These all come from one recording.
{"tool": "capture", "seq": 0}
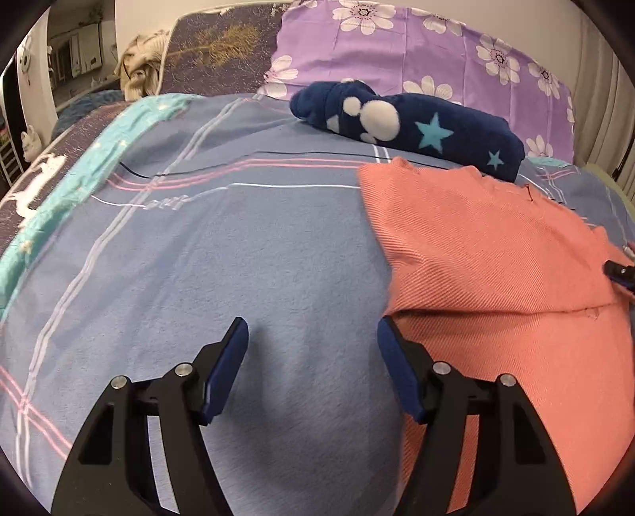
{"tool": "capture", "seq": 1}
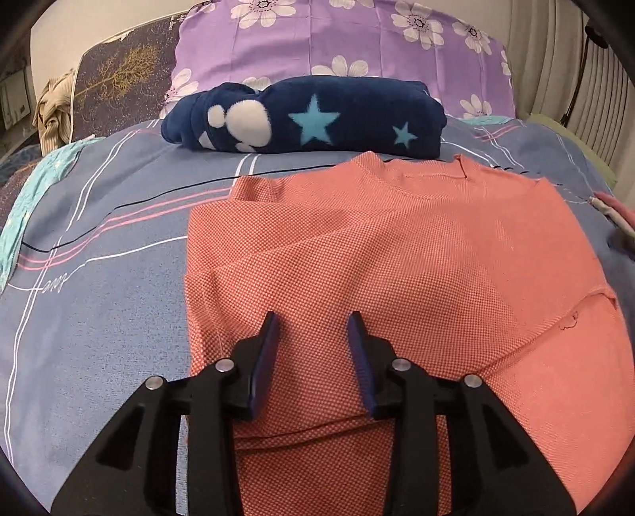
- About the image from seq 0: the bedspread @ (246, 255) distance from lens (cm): 17
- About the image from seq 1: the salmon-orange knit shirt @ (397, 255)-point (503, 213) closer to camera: salmon-orange knit shirt @ (397, 255)
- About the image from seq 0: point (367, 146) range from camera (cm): 29
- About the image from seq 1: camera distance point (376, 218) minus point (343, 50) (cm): -45
